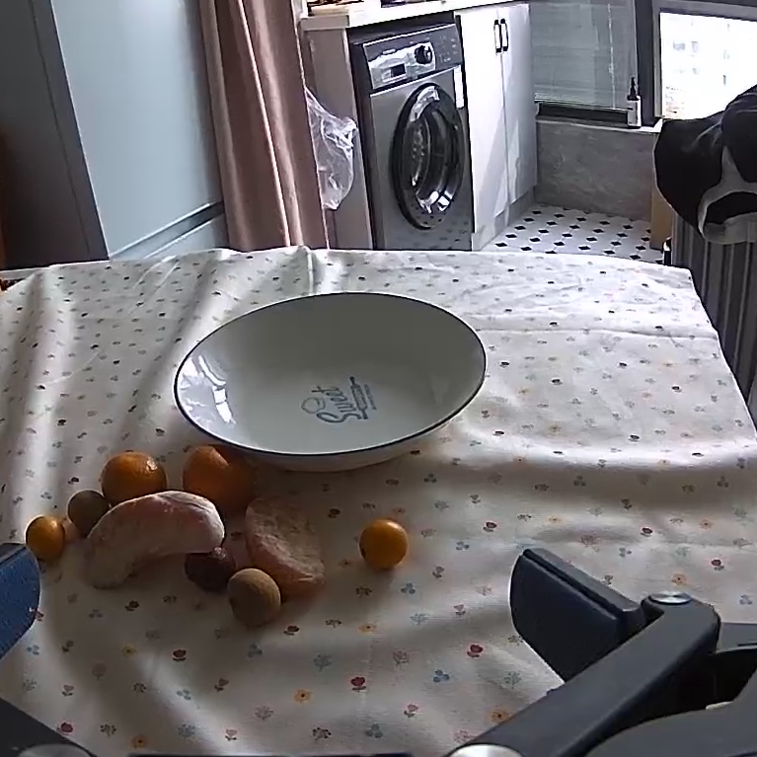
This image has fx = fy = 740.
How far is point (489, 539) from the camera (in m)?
0.381
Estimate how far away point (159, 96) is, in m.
1.327
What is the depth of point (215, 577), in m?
0.372
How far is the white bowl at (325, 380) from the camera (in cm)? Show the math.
Real size ≈ 20.7 cm
Opposite edges: (175, 381), (483, 381)
Apparent size = 483 − 175 = 308 px
Distance from the camera = focal length × real size / apparent size = 740 × 20.7 / 308 = 49.7 cm
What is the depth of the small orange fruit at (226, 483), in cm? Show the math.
Real size ≈ 4.4 cm
Opposite edges: (187, 458), (251, 499)
Apparent size = √((251 − 187)² + (499 − 458)²) = 76 px
Distance from the camera = focal length × real size / apparent size = 740 × 4.4 / 76 = 42.8 cm
